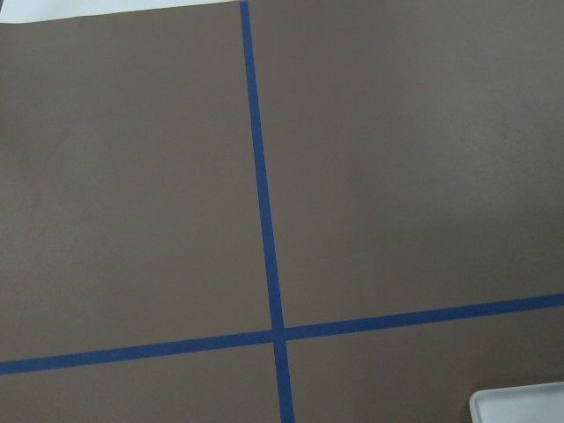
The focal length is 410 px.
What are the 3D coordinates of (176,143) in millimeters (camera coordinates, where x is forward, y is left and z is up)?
(406, 105, 70)

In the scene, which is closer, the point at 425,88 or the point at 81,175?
the point at 81,175

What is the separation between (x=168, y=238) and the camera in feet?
1.226

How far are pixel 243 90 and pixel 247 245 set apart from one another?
166mm

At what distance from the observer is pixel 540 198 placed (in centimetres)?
38.0

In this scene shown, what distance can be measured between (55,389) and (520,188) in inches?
17.51

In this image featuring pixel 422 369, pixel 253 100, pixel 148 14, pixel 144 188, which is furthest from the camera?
pixel 148 14

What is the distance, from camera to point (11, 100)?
0.425m

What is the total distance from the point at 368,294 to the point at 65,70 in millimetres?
387

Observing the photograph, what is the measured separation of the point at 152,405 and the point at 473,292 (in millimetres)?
284

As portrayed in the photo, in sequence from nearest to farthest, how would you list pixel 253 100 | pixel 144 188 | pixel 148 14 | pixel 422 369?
pixel 422 369
pixel 144 188
pixel 253 100
pixel 148 14

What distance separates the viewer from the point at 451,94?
0.418m

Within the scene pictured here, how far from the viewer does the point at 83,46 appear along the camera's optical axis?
446mm

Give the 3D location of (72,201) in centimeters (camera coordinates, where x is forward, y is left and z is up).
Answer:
(38.7, 19.8, 1.2)

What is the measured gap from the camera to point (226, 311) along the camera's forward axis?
35.2 cm

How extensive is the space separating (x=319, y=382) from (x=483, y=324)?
14.6cm

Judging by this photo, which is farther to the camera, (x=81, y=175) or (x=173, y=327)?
(x=81, y=175)

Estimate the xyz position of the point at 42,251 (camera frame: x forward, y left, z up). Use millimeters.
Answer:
(372, 218, -34)

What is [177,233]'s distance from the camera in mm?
375

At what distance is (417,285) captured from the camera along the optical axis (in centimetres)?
35.6

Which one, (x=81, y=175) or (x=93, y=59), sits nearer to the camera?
(x=81, y=175)

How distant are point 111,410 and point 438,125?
1.279 feet

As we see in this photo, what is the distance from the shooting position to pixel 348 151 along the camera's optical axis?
0.399 metres
